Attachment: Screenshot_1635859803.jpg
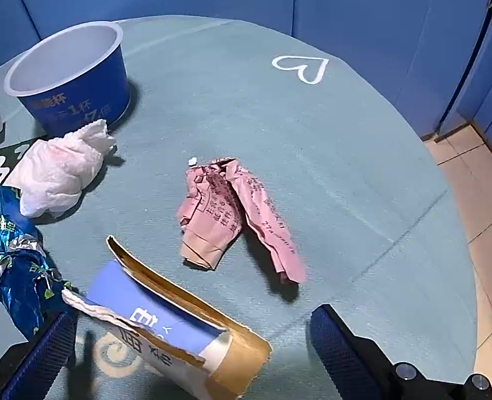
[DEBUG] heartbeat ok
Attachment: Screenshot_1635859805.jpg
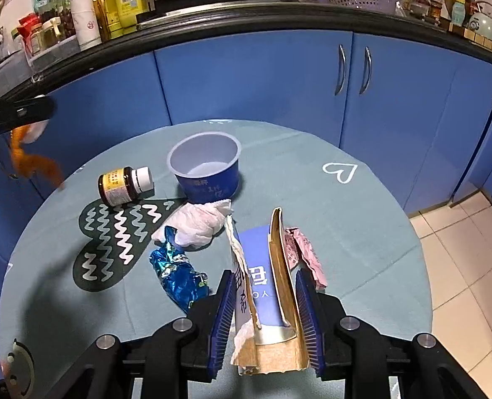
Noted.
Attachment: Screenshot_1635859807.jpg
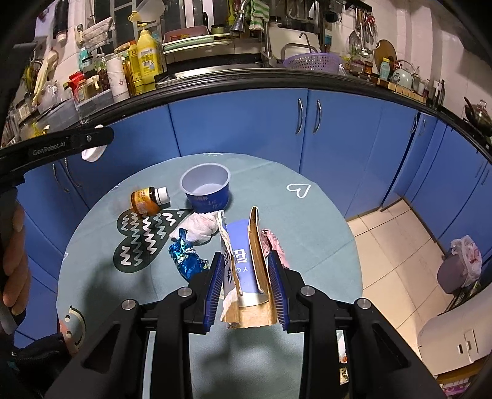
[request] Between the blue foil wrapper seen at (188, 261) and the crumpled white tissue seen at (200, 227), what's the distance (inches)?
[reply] About 2.2 inches.
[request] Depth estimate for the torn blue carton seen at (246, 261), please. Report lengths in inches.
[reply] It's 4.8 inches away.
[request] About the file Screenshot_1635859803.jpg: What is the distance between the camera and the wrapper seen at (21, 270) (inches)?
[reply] 4.1 inches from the camera.
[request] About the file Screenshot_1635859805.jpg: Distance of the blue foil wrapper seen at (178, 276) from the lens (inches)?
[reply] 8.2 inches or so.
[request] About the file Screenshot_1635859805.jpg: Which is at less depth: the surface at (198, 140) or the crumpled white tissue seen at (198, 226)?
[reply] The nearer one is the crumpled white tissue seen at (198, 226).
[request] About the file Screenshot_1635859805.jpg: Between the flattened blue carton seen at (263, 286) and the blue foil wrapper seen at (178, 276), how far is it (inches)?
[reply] The distance is about 4.5 inches.
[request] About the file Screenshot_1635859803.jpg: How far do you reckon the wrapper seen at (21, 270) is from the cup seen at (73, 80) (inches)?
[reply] It comes to 4.0 inches.
